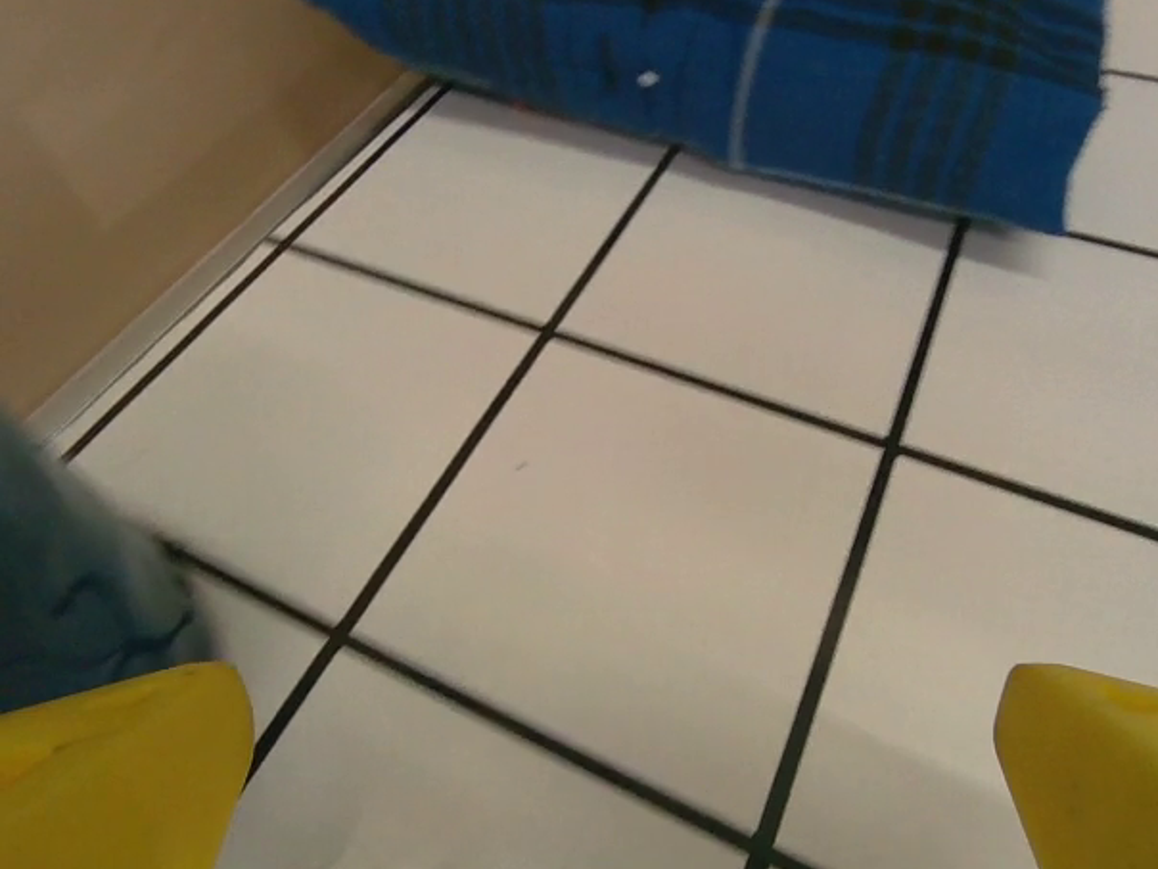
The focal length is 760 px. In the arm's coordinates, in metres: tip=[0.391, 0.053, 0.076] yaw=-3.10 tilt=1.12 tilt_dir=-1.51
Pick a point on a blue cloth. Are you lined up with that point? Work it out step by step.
Blue cloth: pixel (923, 83)
Where the gripper would land if it went straight down: (626, 815)
Gap right in the picture ≈ 0.083 m
Gap up in the picture ≈ 0.175 m
Picture right, in the arm's axes = (cos(yaw), sin(yaw)) = (cos(-3.10), sin(-3.10)) = (-0.999, -0.042)
Picture up, in the arm's axes = (-sin(yaw), cos(yaw)) = (0.042, -0.999)
Move = gap right × picture right + gap up × picture up = 0.083 × (-0.999, -0.042) + 0.175 × (0.042, -0.999) = (-0.076, -0.178) m
Target = tip + move = (0.391, 0.053) + (-0.076, -0.178) = (0.315, -0.125) m
Length of the move = √((-0.076)² + (-0.178)²) = 0.194 m
Lined up (within 0.02 m)? 0.194 ≥ 0.02, so no
